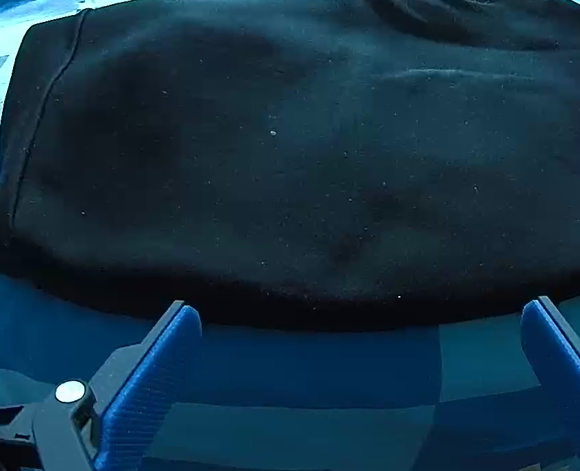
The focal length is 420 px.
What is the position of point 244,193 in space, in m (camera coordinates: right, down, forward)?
(-0.017, -0.015, 0.154)

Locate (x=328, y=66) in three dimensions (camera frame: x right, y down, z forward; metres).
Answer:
(0.016, -0.077, 0.181)

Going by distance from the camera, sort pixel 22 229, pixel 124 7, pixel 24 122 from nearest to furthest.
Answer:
pixel 22 229
pixel 24 122
pixel 124 7

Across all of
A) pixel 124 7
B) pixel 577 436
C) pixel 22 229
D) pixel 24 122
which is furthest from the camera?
pixel 124 7

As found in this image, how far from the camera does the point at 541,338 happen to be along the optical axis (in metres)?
0.091

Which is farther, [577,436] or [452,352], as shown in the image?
[452,352]

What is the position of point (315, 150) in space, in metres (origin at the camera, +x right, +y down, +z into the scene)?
(0.009, -0.033, 0.161)

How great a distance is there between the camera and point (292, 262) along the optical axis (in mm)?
144

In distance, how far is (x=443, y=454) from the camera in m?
0.157

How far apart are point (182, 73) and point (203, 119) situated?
0.027 m

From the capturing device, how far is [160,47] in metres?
0.173

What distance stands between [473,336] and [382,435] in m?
0.053

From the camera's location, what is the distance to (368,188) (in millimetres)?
154

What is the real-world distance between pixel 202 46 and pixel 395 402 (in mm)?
169

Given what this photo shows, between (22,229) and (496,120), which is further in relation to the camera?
(496,120)

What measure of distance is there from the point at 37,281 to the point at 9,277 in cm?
2.1

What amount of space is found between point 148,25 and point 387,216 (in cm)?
14.8

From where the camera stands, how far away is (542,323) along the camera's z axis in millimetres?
91

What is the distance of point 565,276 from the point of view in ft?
0.462

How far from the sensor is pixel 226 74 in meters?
0.173

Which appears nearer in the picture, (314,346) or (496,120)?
(314,346)

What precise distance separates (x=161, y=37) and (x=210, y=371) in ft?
0.477

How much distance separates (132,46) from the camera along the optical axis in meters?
0.173
